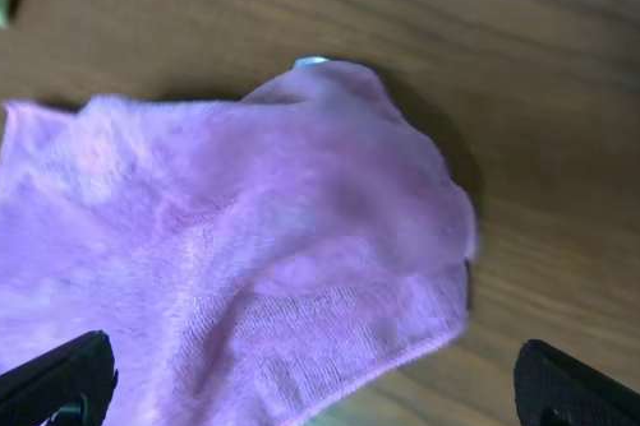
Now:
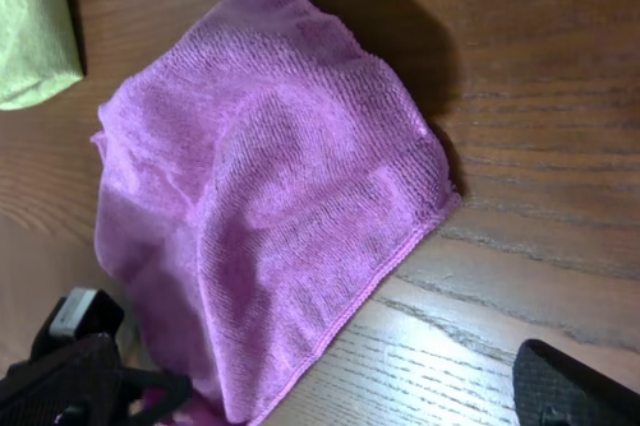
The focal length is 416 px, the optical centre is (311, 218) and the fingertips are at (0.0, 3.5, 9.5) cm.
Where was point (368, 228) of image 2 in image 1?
[377, 319]
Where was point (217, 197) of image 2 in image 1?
[256, 257]
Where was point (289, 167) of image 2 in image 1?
[336, 248]
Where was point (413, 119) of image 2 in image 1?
[465, 244]
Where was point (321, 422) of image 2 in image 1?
out of view
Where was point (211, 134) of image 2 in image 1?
[246, 184]
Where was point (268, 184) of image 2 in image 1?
[303, 256]
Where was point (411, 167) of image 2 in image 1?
[446, 280]
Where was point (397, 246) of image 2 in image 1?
[415, 343]
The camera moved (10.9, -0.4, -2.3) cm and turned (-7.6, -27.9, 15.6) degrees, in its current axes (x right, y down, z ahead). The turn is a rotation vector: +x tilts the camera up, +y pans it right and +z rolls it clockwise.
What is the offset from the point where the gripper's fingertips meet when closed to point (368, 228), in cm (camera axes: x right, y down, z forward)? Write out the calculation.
Match in image 1: (377, 319)
Lens distortion: small
Corrected for the turn = (377, 319) rotated by (7.6, 27.9, -15.6) degrees = (642, 221)
Shift in x = 642 − 368 = 274 px
Pixels from centre = 642 − 311 = 331 px
Depth = (focal length × move right − pixels from centre × move ahead) / shift = (416 × 10.9 − 331 × (-2.3)) / 274 = (4534.4 − (-761.3)) / 274 = 5295.7 / 274 = 19.3 cm
Right of the camera = (x − centre x) × depth / focal length = (368 − 311) × 19.3 / 416 = 2.6 cm
Down from the camera = (y − centre y) × depth / focal length = (228 − 218) × 19.3 / 416 = 0.5 cm
Offset = (right, down, depth) − fingertips = (2.6, 0.5, 19.3) − (0.0, 3.5, 9.5) = (2.6, -3.0, 9.8) cm
Would closing now pinch that exact spot? no
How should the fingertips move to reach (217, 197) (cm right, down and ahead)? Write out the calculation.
Match in image 1: (256, 257)
Lens distortion: small
Corrected for the turn = (256, 257) rotated by (7.6, 27.9, -15.6) degrees = (469, 187)
Shift in x = 469 − 217 = 252 px
Pixels from centre = 469 − 311 = 158 px
Depth = (focal length × move right − pixels from centre × move ahead) / shift = (416 × 10.9 − 158 × (-2.3)) / 252 = (4534.4 − (-363.4)) / 252 = 4897.8 / 252 = 19.4 cm
Right of the camera = (x − centre x) × depth / focal length = (217 − 311) × 19.4 / 416 = -4.4 cm
Down from the camera = (y − centre y) × depth / focal length = (197 − 218) × 19.4 / 416 = -1.0 cm
Offset = (right, down, depth) − fingertips = (-4.4, -1.0, 19.4) − (0.0, 3.5, 9.5) = (-4.4, -4.5, 9.9) cm
Would closing now pinch that exact spot? no
